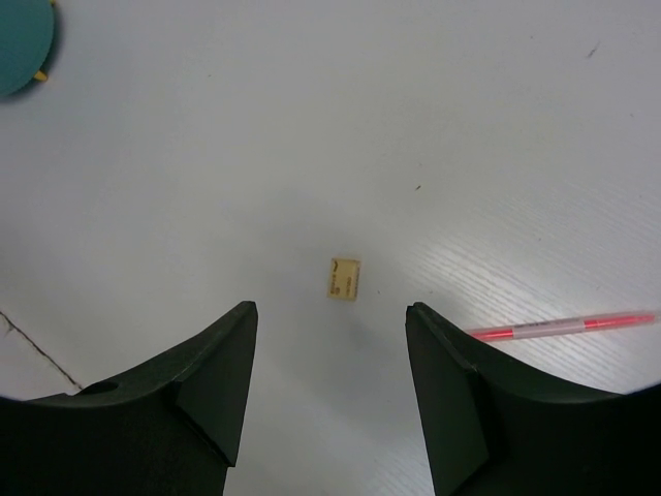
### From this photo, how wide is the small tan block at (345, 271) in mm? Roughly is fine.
23 mm

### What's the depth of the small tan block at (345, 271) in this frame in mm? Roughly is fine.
325 mm

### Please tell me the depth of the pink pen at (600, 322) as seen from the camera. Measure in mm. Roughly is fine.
283 mm

